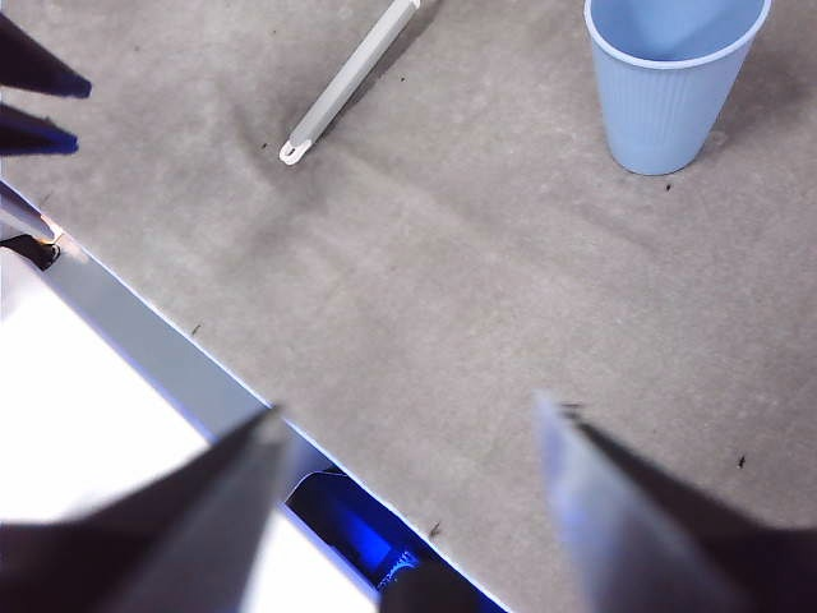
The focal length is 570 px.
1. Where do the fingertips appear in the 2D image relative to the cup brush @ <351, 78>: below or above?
Below.
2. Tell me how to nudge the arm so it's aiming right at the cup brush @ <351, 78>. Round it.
Left by 5 cm, then up by 7 cm.
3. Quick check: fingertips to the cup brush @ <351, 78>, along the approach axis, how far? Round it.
37 cm.
